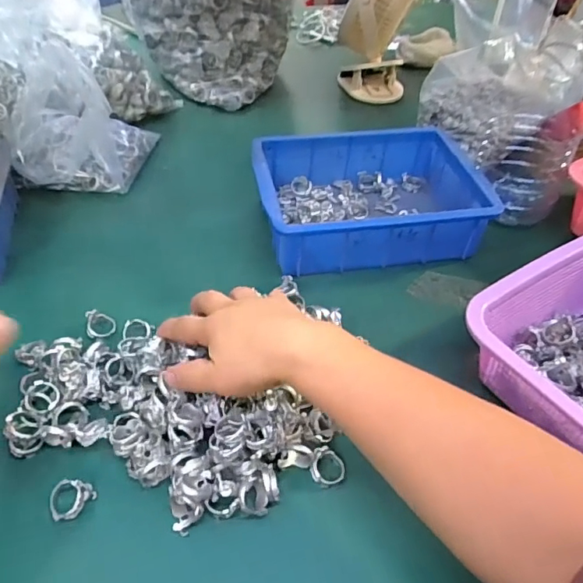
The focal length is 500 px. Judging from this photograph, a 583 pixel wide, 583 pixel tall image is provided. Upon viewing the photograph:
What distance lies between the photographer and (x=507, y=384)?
39.5cm

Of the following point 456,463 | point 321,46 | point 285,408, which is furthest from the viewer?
point 321,46

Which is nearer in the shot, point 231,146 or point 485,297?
point 485,297

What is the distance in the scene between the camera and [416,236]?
51.1 cm

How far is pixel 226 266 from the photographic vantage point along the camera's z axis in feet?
1.735

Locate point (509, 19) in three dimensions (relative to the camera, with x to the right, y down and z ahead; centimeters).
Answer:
(33.4, -41.8, 76.0)

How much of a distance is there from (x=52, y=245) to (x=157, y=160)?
0.600ft

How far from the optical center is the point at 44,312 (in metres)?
0.475

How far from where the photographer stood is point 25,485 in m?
0.365

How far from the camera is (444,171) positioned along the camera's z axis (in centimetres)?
58.8

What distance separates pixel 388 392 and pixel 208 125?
549mm

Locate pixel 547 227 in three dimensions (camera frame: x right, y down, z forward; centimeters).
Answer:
(29.8, -7.5, 57.6)

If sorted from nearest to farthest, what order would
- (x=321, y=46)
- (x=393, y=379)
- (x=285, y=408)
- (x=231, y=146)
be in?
(x=393, y=379)
(x=285, y=408)
(x=231, y=146)
(x=321, y=46)

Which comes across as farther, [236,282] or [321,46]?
[321,46]

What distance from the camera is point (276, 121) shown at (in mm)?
753

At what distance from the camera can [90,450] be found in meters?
0.372

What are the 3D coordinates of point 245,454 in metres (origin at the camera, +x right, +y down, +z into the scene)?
(-0.034, 0.119, 0.362)

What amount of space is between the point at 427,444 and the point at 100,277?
383 mm

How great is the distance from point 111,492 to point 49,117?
46.0 cm

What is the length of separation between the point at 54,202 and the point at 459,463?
0.533 m

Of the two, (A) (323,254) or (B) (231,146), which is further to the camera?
(B) (231,146)

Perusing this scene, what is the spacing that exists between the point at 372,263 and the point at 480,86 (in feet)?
1.057

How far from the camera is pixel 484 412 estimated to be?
0.274m
